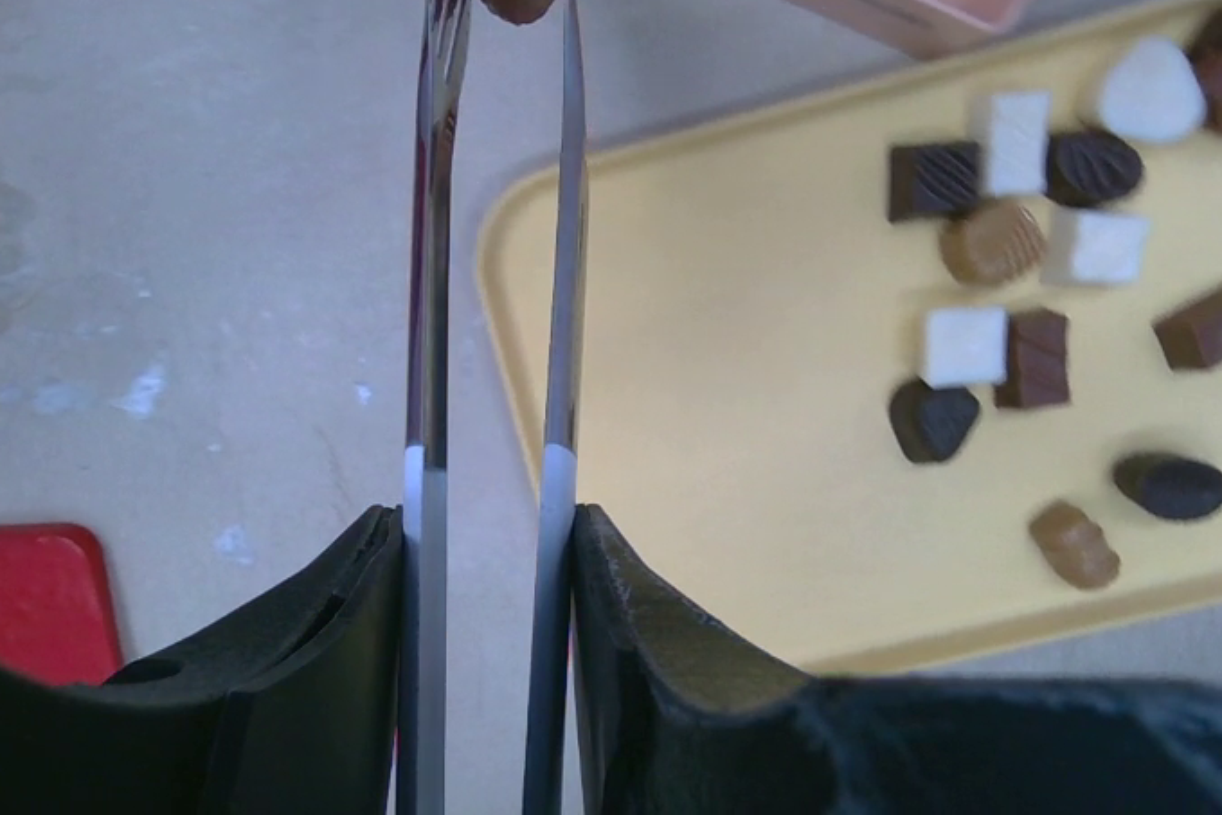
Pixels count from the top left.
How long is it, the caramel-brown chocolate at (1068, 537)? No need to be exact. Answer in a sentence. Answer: Measured along its longest side, the caramel-brown chocolate at (1068, 537) is about 3 centimetres.
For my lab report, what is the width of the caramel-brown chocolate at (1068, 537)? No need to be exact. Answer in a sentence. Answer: The breadth of the caramel-brown chocolate at (1068, 537) is about 2 centimetres.
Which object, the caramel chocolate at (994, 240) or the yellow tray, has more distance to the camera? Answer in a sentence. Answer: Seen from the camera, of the caramel chocolate at (994, 240) and the yellow tray the further one is the yellow tray.
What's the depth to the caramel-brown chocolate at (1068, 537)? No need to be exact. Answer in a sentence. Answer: From where the picture was taken, the caramel-brown chocolate at (1068, 537) is about 29 centimetres away.
